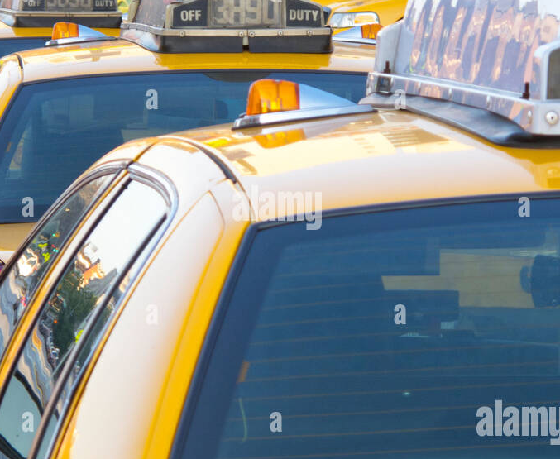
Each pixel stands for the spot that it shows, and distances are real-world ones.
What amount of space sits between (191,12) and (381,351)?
136 inches

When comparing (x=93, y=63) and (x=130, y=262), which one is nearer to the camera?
(x=130, y=262)

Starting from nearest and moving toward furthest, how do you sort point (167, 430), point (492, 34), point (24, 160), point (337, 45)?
point (167, 430) → point (492, 34) → point (24, 160) → point (337, 45)

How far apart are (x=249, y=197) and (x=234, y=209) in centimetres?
4

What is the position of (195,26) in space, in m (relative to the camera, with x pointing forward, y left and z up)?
(5.58, 0.28, 0.69)

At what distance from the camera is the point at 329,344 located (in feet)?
7.39

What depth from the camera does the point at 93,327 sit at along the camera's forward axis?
2.43m

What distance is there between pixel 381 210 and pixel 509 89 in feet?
1.47

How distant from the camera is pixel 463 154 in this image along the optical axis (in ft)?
8.03

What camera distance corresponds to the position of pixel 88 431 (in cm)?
217

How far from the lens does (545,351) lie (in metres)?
2.35

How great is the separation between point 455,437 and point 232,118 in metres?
3.16

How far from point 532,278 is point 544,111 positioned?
0.25 metres

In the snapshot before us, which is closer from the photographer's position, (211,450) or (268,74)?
(211,450)

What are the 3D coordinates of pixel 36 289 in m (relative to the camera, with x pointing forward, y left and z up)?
(3.11, 0.46, -0.11)

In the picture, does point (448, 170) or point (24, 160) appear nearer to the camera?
point (448, 170)

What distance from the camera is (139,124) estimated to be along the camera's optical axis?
210 inches

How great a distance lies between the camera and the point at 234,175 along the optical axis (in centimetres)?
240

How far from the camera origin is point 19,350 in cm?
295

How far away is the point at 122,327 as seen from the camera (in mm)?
2258

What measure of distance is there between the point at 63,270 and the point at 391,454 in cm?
90

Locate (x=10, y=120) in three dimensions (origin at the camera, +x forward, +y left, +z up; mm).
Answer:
(5249, 855, 346)

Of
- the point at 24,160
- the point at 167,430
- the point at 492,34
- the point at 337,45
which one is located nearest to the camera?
the point at 167,430
